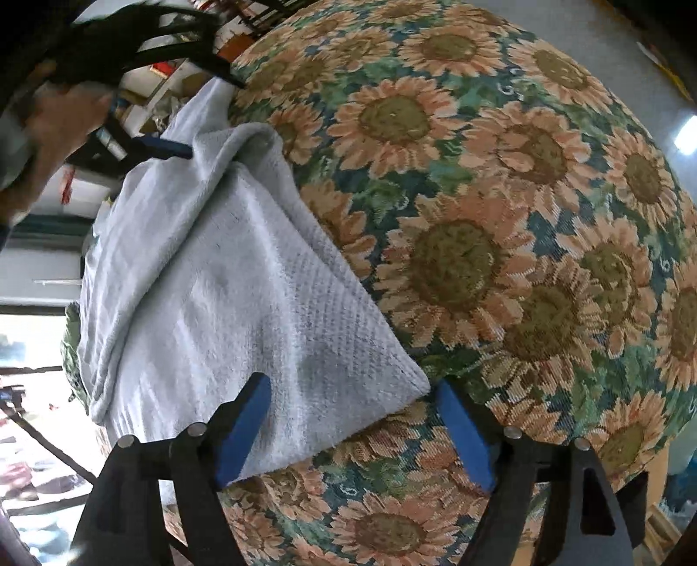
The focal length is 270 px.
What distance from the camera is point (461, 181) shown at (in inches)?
4.48

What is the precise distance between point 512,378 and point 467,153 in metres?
0.11

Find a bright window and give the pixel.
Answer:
(26,331)

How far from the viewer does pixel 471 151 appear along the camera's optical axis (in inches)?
4.37

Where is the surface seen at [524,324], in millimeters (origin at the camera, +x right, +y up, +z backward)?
(78, -11, -100)

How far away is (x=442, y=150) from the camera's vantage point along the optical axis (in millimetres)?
118

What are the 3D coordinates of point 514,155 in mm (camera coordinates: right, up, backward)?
(84, 72, -101)

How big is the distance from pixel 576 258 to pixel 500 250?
4.0 cm

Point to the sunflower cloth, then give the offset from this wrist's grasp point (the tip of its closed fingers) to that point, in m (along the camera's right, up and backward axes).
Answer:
[501,261], offset (0.068, 0.053, 0.023)

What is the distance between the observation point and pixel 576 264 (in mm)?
88

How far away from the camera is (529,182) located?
3.89 inches

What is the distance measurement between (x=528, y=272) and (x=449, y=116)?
0.09m

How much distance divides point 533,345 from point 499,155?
9.3 centimetres

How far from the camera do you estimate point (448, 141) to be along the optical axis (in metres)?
0.12

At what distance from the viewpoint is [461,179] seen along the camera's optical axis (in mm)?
114

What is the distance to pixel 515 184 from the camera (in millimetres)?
102
